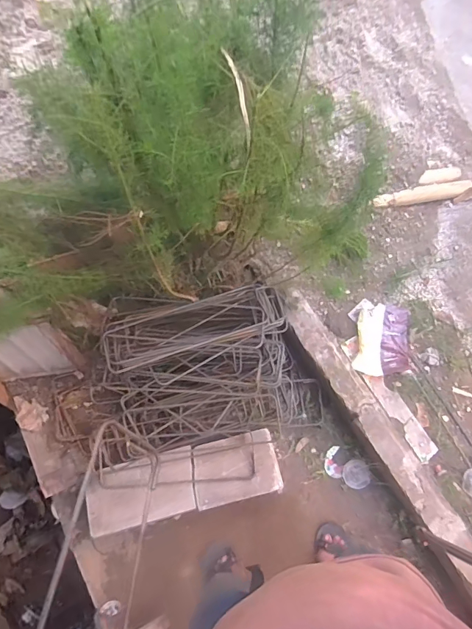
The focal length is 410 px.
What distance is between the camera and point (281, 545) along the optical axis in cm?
124.6

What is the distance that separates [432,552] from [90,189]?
1.36 meters

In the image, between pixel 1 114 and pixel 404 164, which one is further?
pixel 404 164

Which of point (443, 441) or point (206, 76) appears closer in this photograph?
point (206, 76)

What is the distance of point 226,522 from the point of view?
51.90 inches

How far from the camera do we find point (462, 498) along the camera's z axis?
1.13m

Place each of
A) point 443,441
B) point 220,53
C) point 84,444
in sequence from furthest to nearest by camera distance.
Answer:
point 84,444
point 443,441
point 220,53

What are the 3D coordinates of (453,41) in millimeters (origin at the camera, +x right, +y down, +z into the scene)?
(932, -1150, 1817)

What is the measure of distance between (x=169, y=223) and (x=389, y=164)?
82.0cm

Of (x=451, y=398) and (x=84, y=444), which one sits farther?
(x=84, y=444)

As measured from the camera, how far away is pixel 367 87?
1.54 metres

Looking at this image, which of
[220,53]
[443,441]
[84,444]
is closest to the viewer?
[220,53]

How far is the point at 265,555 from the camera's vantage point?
4.096 feet

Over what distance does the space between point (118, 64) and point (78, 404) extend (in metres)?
1.07

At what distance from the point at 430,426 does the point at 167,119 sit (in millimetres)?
1126

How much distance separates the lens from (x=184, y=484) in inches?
49.90

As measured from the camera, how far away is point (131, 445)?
4.363ft

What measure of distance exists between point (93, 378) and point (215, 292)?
1.687ft

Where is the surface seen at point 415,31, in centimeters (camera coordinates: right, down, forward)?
(76.1, -118.3, 182.4)

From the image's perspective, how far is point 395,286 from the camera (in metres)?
1.45

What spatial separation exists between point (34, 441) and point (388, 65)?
1946 millimetres

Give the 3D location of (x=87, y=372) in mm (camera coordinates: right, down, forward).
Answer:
(-508, 209, 1460)

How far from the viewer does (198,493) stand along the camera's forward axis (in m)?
1.25
